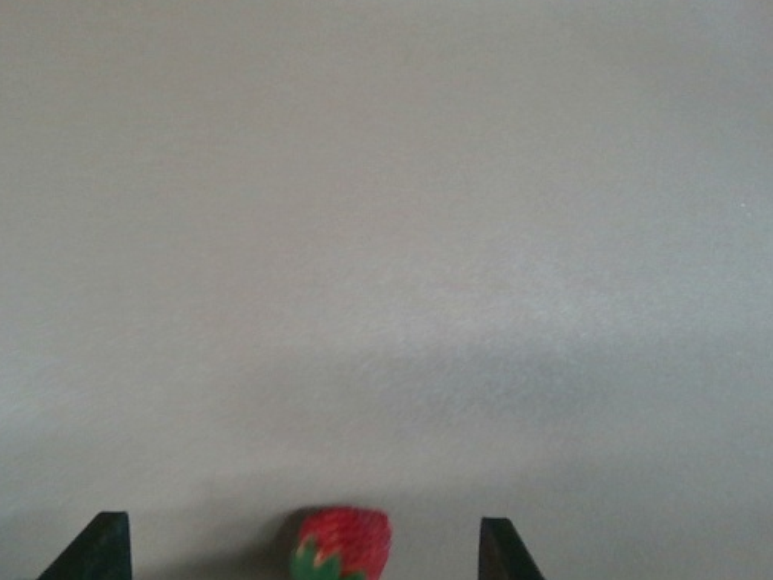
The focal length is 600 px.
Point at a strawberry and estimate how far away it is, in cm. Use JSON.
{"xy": [342, 557], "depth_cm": 18.3}
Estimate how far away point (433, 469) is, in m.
0.22
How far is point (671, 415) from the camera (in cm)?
24.6
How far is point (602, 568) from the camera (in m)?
0.23
